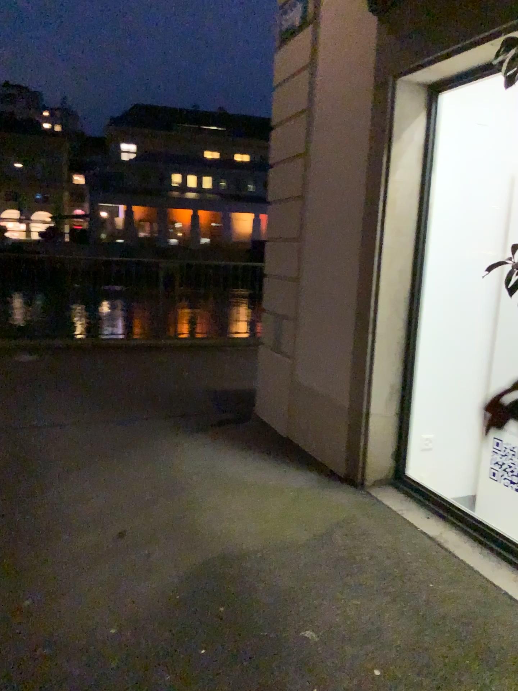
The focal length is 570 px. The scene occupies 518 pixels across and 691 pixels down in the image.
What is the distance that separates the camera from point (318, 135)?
361 centimetres

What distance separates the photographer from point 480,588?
2266 mm

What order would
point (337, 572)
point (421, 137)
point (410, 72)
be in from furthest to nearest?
point (421, 137), point (410, 72), point (337, 572)

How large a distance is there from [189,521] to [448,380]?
171 centimetres

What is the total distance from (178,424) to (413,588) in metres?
2.37

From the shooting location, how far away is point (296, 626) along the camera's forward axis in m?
2.06

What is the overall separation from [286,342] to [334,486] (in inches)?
45.0

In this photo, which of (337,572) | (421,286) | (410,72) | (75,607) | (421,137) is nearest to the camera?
(75,607)

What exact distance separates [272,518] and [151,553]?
2.08 ft

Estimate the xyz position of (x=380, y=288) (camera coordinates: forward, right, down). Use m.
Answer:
(3.05, 0.65, -0.26)

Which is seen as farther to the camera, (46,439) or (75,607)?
(46,439)

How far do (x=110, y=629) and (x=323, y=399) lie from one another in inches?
74.5

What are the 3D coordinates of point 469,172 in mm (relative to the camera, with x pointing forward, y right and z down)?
(3219, 1186, -925)

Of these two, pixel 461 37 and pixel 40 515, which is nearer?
pixel 461 37

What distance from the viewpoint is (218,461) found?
3570mm

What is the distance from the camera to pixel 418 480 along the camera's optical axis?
3410 millimetres

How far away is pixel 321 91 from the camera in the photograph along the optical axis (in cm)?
362

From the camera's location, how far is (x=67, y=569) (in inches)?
94.4

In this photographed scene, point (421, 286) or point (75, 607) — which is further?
point (421, 286)

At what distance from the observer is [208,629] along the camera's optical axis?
2.04 m

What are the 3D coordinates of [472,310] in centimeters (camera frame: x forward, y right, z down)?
(339, 126, -16)

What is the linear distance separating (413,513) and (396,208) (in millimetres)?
1570

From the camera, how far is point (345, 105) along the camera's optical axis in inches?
131
